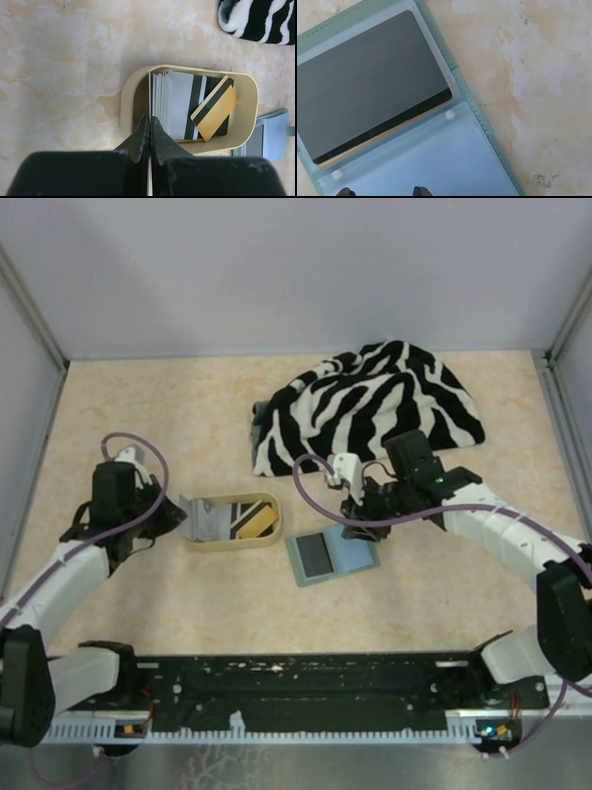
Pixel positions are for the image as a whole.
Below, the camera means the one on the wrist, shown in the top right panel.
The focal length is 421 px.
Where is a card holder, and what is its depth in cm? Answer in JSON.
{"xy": [396, 132], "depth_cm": 23.0}
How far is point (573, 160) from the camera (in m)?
0.233
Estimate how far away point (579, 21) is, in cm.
23.4
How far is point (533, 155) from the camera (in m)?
0.235
